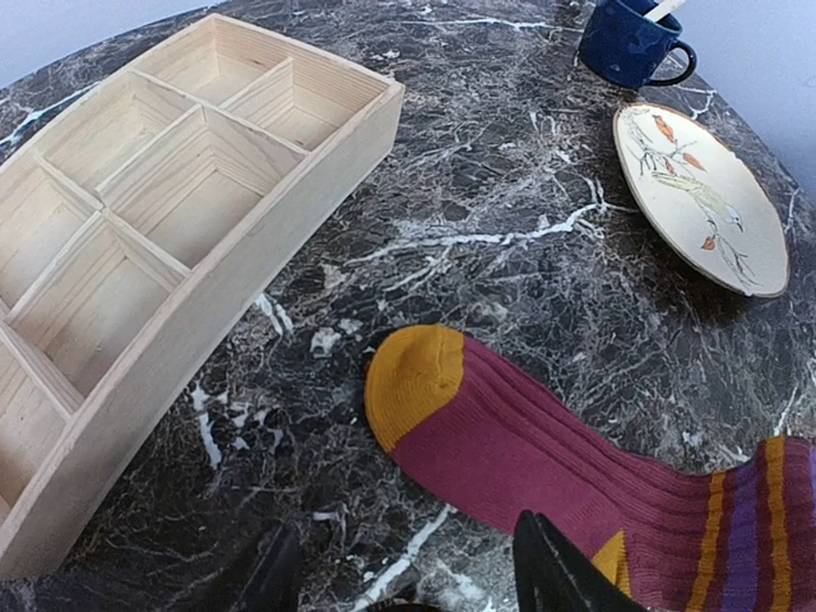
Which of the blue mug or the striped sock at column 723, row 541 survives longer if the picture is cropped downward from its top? the striped sock
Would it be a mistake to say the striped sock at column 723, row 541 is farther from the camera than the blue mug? yes
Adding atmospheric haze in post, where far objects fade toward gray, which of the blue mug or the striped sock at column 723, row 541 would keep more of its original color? the striped sock
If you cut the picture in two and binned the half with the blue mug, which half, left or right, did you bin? right
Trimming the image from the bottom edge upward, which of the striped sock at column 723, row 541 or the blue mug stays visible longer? the blue mug
